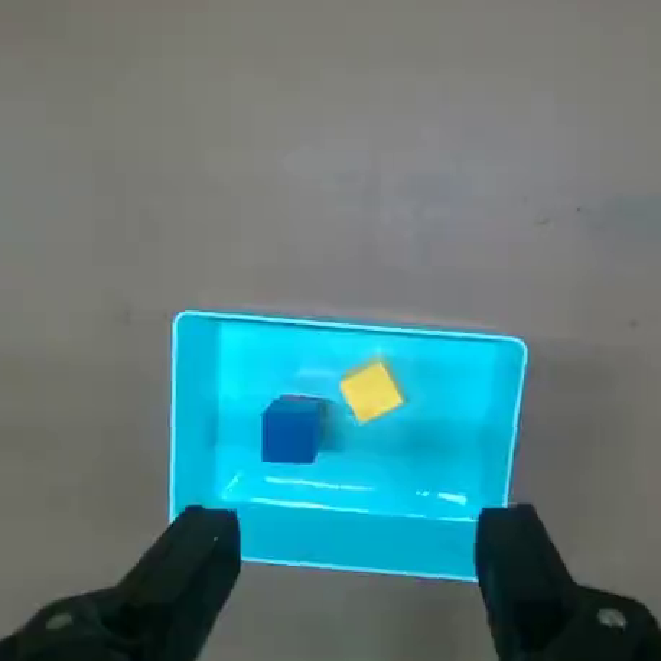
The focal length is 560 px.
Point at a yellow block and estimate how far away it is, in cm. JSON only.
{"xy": [371, 391], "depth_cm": 55.9}
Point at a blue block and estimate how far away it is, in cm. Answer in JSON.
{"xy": [289, 432], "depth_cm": 51.7}
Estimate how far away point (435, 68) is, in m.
0.56
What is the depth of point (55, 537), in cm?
64.8
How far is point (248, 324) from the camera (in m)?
0.60
